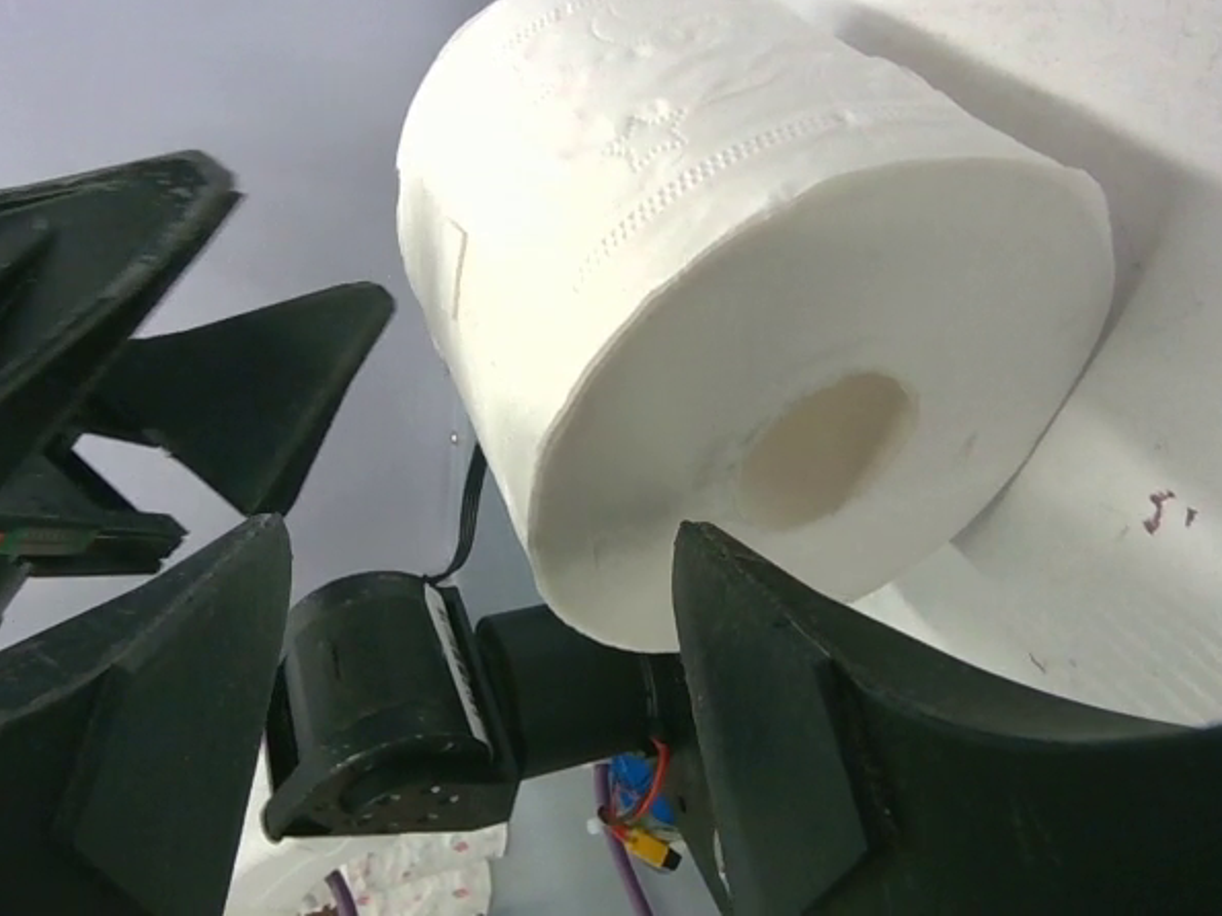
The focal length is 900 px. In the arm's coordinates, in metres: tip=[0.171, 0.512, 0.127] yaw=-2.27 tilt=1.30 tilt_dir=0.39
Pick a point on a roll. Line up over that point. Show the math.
Roll: pixel (746, 300)
Spot straight below the gripper: (835, 475)
Error right in the image ≈ 0.019 m (measured in the arm's xy plane; from this camera angle, the point appears left of the landing spot)
Error up in the image ≈ 0.042 m
Image right, in the arm's axes = (cos(yaw), sin(yaw)) = (cos(-2.27), sin(-2.27)) = (-0.644, -0.765)
Image up, in the arm's axes = (-sin(yaw), cos(yaw)) = (0.765, -0.644)
Move = error right × image right + error up × image up = 0.019 × (-0.644, -0.765) + 0.042 × (0.765, -0.644) = (0.020, -0.042) m
Goal = tip + move = (0.171, 0.512) + (0.020, -0.042) = (0.191, 0.470) m
Length of the move = √(0.020² + (-0.042)²) = 0.047 m
Lined up before moving (within 0.02 m)? 0.047 ≥ 0.02, so no
